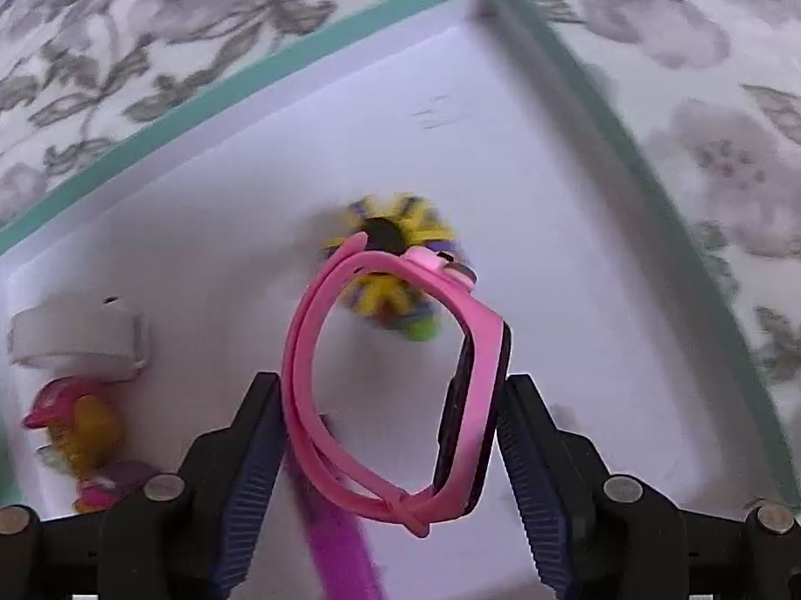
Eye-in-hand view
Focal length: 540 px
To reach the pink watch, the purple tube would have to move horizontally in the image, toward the right.
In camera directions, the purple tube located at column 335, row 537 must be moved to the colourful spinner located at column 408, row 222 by 0.9 inches to the right, 4.1 inches up and 0.3 inches back.
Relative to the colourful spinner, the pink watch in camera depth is closer.
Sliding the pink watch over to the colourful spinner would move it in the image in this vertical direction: up.
